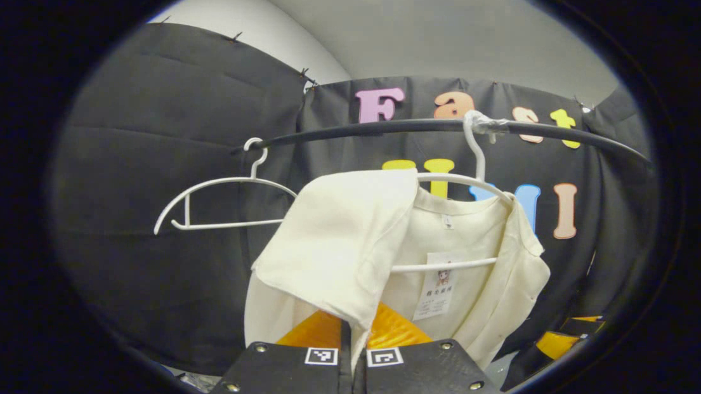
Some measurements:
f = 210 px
the paper tag at 438,288 distance from viewpoint (millimetres) = 202
the cream shirt at 391,250 distance from viewpoint (millimetres) = 135
the dark rail at 391,126 distance from viewpoint (millimetres) = 266
the point at 219,269 distance from viewpoint (millimetres) = 701
the point at 323,257 distance from viewpoint (millimetres) = 132
